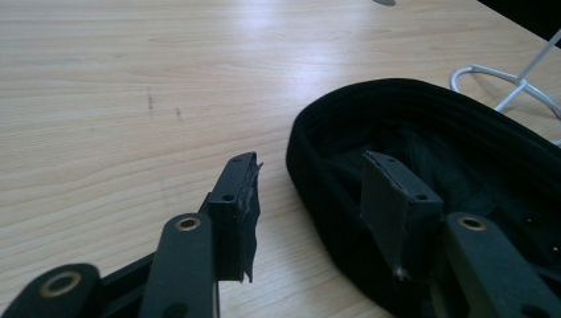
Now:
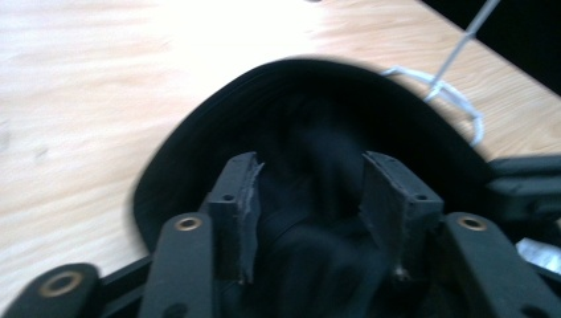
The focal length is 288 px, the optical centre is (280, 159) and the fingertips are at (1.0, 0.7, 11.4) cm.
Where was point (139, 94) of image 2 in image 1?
[246, 73]
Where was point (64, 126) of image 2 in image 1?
[192, 93]
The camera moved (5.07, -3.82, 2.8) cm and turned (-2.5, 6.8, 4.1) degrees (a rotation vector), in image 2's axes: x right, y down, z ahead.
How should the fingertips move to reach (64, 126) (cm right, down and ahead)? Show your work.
Same point in image 1: (192, 93)
Lens distortion: small
Without the rotation = (192, 93) rotated by (2.5, -6.8, -4.1) degrees = (147, 84)
Shift in x = 147 - 64 = 83 px
Pixels from centre = 147 - 280 = -133 px
Depth = (focal length * move right - pixels from centre * move ahead) / shift = (288 * 5.07 - (-133) * 2.8) / 83 = (1460.16 - (-372.4)) / 83 = 1832.56 / 83 = 22.1 cm
Right of the camera ~ -16.8 cm
Down from the camera ~ -2.5 cm
From the fingertips = (right, down, depth) - fingertips = (-16.8, -2.5, 22.1) - (1.0, 0.7, 11.4) = (-17.8, -3.2, 10.7) cm
Between the fingers? no
